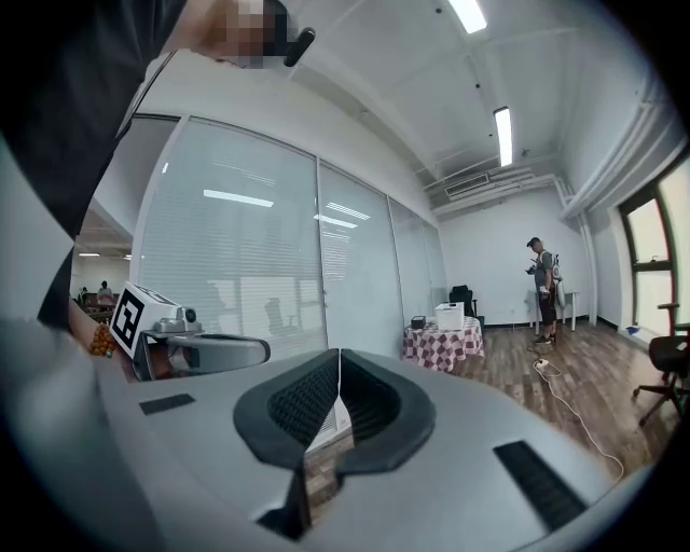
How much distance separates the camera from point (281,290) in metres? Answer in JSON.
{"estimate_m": 1.03}

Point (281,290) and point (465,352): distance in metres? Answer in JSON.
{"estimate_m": 1.66}

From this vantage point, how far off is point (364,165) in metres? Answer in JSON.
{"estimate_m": 1.87}

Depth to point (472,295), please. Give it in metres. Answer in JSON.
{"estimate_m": 3.12}

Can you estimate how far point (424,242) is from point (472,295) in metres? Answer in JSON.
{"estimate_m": 1.86}

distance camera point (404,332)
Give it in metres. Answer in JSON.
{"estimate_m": 1.80}

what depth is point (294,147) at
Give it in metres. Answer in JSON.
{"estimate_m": 1.23}

